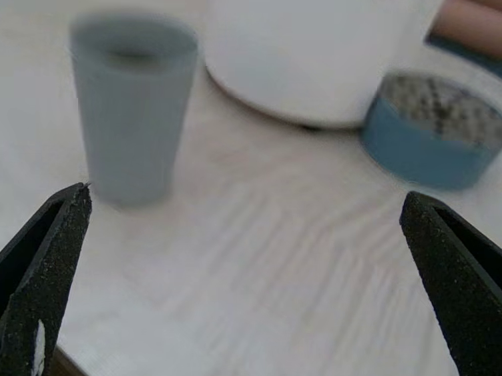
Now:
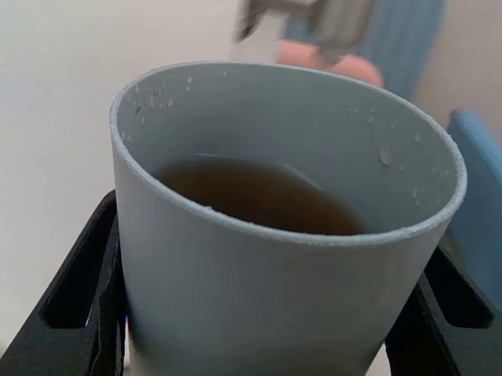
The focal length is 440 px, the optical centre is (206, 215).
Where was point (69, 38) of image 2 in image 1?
out of view
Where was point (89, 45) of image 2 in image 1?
out of view
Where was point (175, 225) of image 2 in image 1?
moved
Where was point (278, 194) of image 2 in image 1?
out of view
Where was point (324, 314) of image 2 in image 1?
on the gripper
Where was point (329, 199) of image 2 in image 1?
out of view
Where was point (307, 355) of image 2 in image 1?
on the gripper
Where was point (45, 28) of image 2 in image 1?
out of view
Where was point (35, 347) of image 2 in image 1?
on the gripper
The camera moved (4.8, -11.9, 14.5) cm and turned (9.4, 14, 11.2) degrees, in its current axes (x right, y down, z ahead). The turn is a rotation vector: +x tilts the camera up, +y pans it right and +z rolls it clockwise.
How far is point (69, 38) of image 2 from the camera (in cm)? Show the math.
In image 1: out of view, so can't triangulate
Depth ≈ 18.6 cm
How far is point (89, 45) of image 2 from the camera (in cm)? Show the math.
In image 1: out of view, so can't triangulate
Depth ≈ 18.8 cm
